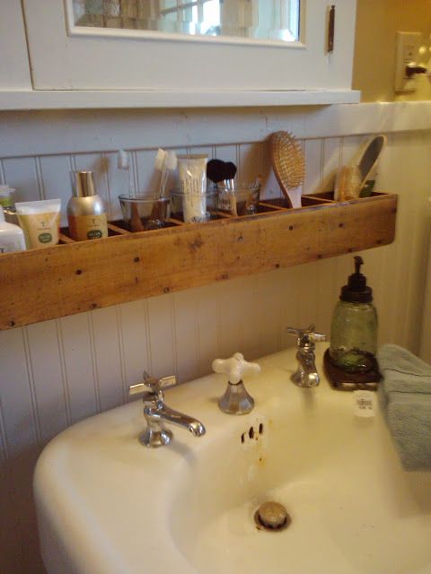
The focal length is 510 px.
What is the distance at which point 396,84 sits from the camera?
3.49 ft

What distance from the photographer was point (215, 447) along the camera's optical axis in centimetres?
74

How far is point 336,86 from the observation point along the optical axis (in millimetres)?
808

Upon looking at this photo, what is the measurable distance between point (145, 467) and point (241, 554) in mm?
188

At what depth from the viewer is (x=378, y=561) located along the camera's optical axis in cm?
70

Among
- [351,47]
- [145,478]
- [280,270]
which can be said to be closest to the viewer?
[145,478]

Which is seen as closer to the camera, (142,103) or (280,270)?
(142,103)

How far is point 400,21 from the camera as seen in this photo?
40.9 inches

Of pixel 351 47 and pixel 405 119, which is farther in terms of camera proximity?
pixel 405 119

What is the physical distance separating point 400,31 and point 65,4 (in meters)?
0.74

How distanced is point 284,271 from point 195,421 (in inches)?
16.2

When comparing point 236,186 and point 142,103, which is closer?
point 142,103

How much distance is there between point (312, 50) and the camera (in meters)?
0.76

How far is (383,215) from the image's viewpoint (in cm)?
89

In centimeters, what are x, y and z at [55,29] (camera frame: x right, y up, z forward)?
(-18, 30, 58)

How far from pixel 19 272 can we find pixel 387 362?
601 mm

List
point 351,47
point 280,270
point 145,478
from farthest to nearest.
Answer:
point 280,270 > point 351,47 > point 145,478

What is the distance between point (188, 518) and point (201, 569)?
6 centimetres

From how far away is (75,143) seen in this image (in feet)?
2.30

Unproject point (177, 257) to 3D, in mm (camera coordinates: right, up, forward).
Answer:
(-51, 39, 676)

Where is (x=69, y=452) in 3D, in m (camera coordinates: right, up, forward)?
(-0.20, -0.22, 0.69)

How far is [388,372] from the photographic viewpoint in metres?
0.83

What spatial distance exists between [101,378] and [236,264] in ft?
0.96
